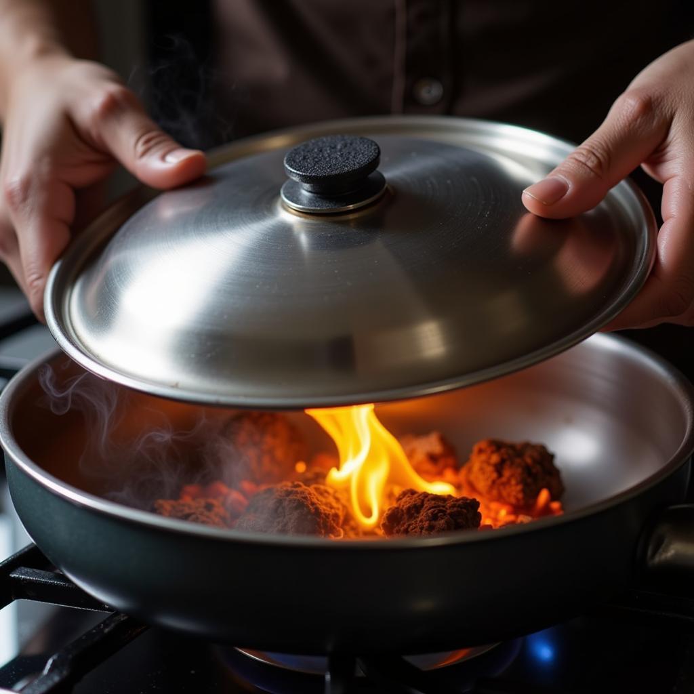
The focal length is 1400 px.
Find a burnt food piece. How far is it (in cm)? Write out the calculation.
Position in the image: (295, 511)
Opposite edges: (240, 515), (346, 509)
Size in pixels = √((346 − 240)² + (515 − 509)²) = 106 px
Real size ≈ 4.6 cm
Depth = focal length × real size / size in pixels = 1400 × 4.6 / 106 = 60.8 cm
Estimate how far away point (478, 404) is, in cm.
73.9
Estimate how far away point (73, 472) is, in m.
0.67
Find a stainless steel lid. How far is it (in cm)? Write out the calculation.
Position in the image: (345, 266)
Opposite edges: (46, 304), (654, 233)
Size in pixels = √((654 − 46)² + (304 − 233)²) = 612 px
Real size ≈ 25.1 cm
Depth = focal length × real size / size in pixels = 1400 × 25.1 / 612 = 57.4 cm
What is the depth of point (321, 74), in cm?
89.1
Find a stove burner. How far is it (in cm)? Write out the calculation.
Position in the image: (323, 660)
Opposite edges: (240, 652), (496, 645)
Size in pixels = √((496 − 240)² + (652 − 645)²) = 256 px
Real size ≈ 10.9 cm
Depth = focal length × real size / size in pixels = 1400 × 10.9 / 256 = 59.6 cm
